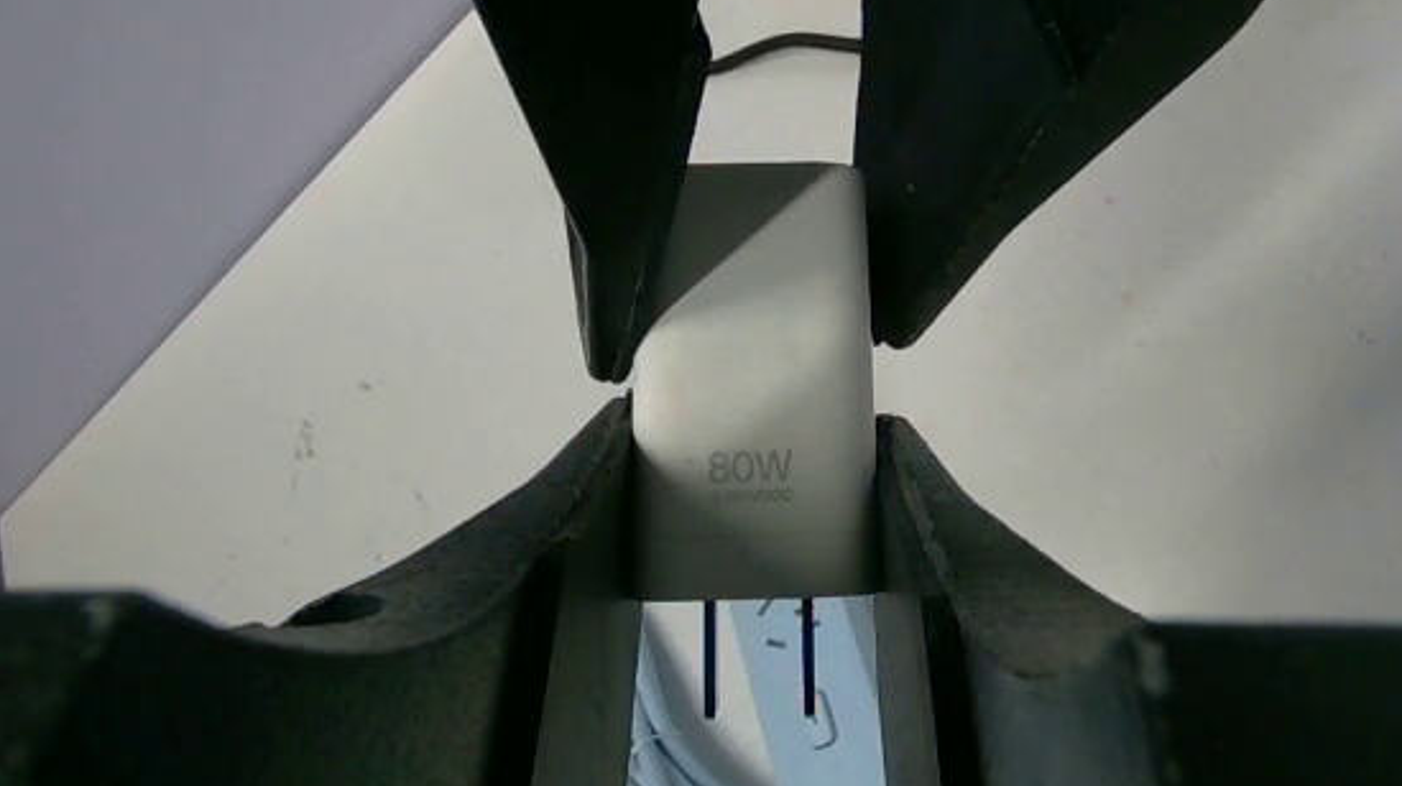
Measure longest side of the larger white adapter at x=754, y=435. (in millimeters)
54mm.
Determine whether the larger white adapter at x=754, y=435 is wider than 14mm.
Yes.
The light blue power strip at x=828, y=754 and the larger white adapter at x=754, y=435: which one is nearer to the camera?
The larger white adapter.
